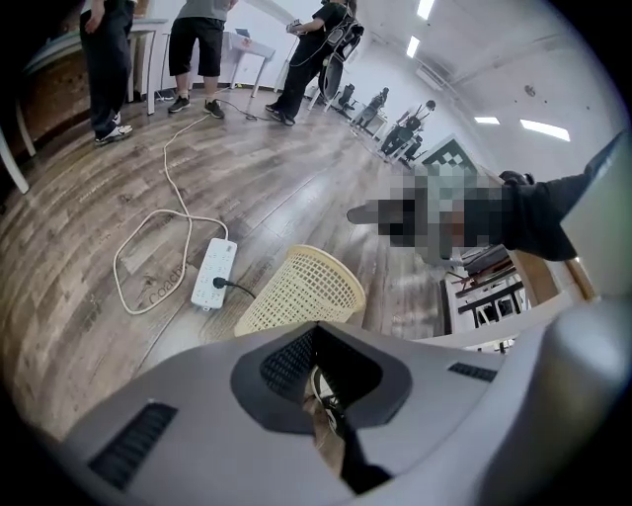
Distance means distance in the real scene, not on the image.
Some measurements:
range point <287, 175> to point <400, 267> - 96.3 centimetres
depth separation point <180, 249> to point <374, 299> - 29.4 centimetres
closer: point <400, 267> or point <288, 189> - point <288, 189>
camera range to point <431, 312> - 88.8 centimetres
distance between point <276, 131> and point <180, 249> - 126.5 centimetres
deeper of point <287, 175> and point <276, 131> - point <276, 131>
